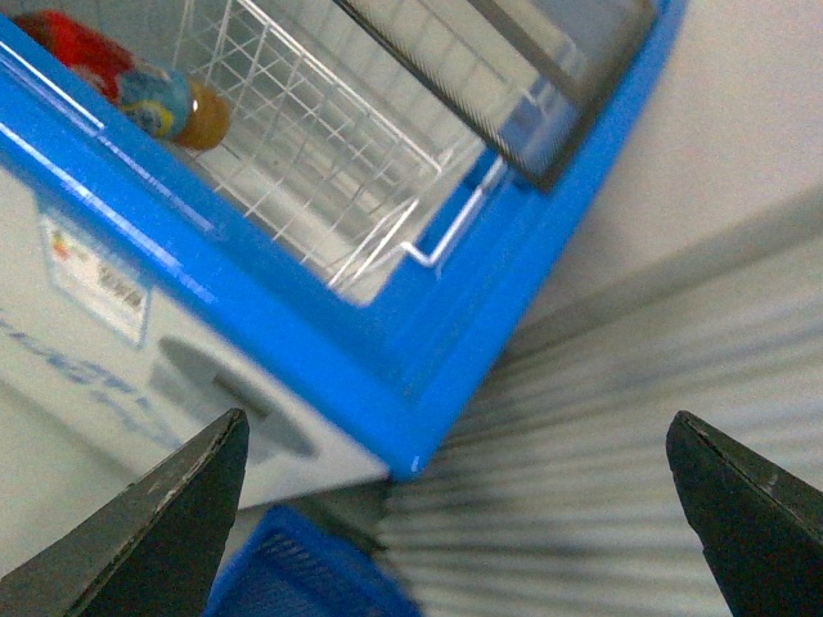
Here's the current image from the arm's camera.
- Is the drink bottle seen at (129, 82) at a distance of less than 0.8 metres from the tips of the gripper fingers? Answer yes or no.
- Yes.
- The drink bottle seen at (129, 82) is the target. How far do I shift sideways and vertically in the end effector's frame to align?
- 0.208 metres to the left, 0.032 metres up.
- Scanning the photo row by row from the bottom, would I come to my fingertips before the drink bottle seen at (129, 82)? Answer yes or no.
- Yes.
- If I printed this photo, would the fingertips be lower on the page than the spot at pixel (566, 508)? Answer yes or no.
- No.
